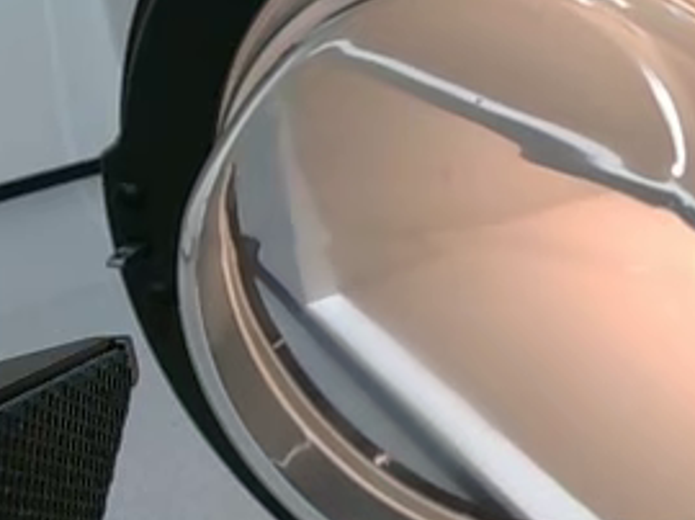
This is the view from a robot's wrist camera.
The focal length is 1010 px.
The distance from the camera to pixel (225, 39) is 40.1 cm.
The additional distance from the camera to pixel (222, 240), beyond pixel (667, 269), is 6.3 cm.
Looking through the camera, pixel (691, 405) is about 34.2 cm away.
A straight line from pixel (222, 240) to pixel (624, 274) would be 15.2 cm long.
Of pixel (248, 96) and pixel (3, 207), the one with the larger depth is pixel (3, 207).
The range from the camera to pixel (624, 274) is 33.6 cm.
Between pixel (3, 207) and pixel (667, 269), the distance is 145.8 cm.
